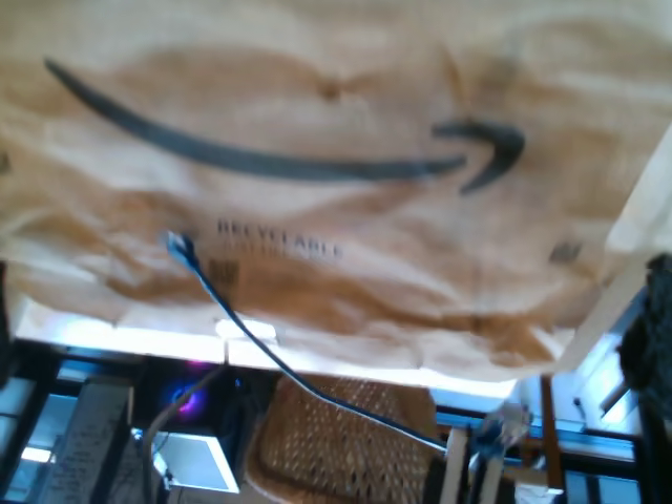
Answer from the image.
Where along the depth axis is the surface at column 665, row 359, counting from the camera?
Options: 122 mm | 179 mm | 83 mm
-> 122 mm
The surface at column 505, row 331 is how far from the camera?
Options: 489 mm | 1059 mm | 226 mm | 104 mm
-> 489 mm
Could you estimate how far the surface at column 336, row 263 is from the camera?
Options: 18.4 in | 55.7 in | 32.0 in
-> 18.4 in
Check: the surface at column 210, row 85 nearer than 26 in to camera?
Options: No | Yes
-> Yes
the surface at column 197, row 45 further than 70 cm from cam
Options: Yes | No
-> No
